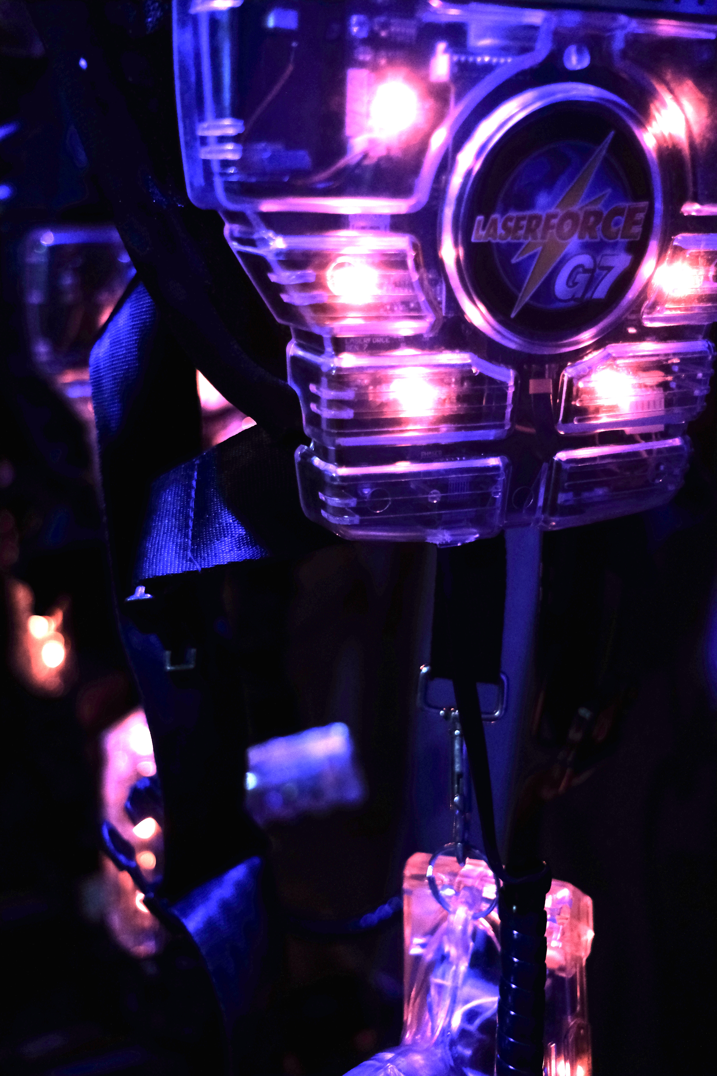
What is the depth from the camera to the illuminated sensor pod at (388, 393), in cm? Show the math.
Opposite edges: (288, 374), (515, 389)
Real size parallel to the image plane ≈ 7.6 cm
Size in the image = √((515 − 288)² + (389 − 374)²) = 227 px
Focal length ≈ 1040 px
Depth = focal length × real size / size in the image = 1040 × 7.6 / 227 = 34.8 cm
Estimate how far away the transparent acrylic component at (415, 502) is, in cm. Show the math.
Opposite edges: (299, 492), (505, 502)
Real size parallel to the image plane ≈ 7.2 cm
Size in the image = √((505 − 299)² + (502 − 492)²) = 206 px
Depth = focal length × real size / size in the image = 1040 × 7.2 / 206 = 36.3 cm
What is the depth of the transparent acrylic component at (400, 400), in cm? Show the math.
Opposite edges: (288, 375), (514, 389)
Real size parallel to the image plane ≈ 7.6 cm
Size in the image = √((514 − 288)² + (389 − 375)²) = 226 px
Depth = focal length × real size / size in the image = 1040 × 7.6 / 226 = 35.0 cm
